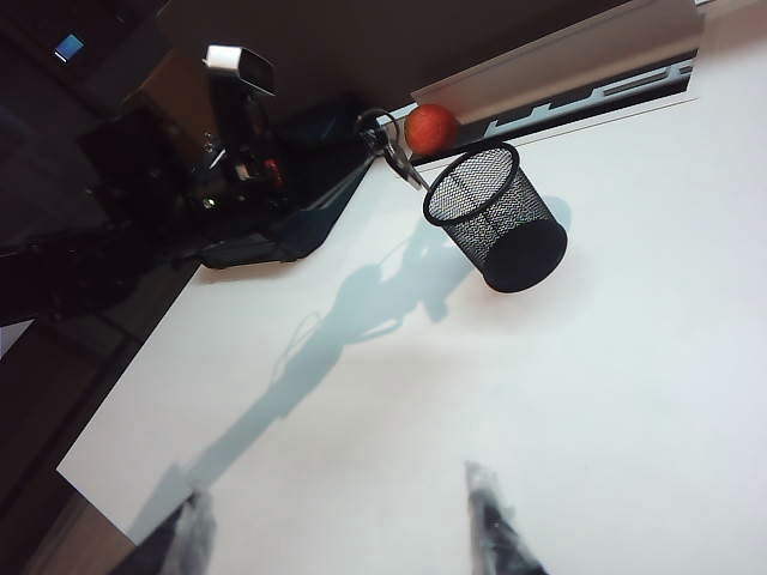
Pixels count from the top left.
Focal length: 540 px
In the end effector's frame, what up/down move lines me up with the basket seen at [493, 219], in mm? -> down 100 mm
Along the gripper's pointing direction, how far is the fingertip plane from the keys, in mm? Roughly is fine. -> 344 mm
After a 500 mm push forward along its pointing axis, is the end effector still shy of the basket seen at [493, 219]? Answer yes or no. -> no
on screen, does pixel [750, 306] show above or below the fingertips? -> above
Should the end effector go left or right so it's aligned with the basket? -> right
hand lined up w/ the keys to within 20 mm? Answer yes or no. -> no
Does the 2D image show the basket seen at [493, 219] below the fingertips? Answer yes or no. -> no
